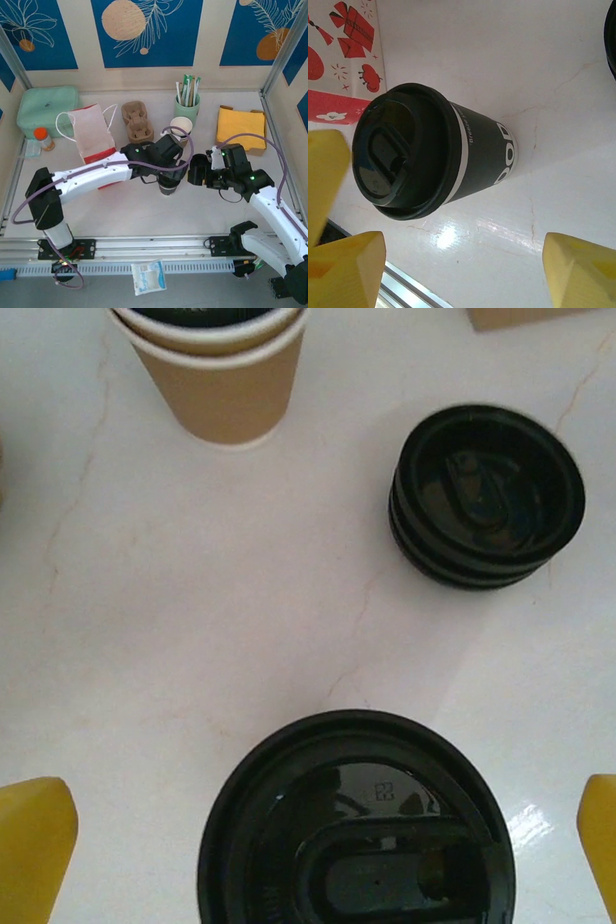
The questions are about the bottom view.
Input: So if I just push forward from here, do I pass within 0.58 inches of the black lid seen at (356, 821)?
Options: Yes | No
Output: No
Input: How far away along the pointing direction is the black lid seen at (356, 821) from the gripper fingertips? Roughly is fine.
Output: 1 inch.
